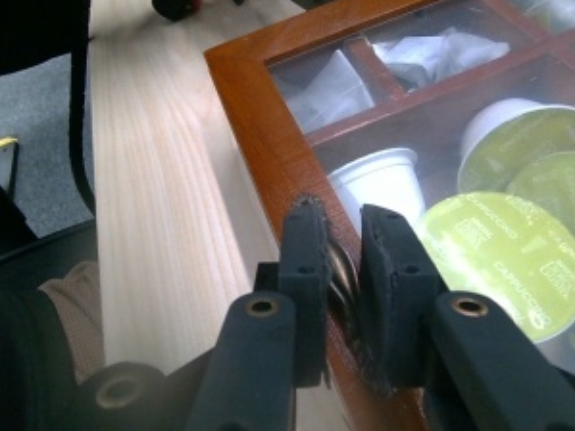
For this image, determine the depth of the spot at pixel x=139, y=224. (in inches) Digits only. 8.8
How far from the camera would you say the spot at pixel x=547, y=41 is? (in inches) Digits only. 6.5
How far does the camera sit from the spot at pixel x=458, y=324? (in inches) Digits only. 2.6
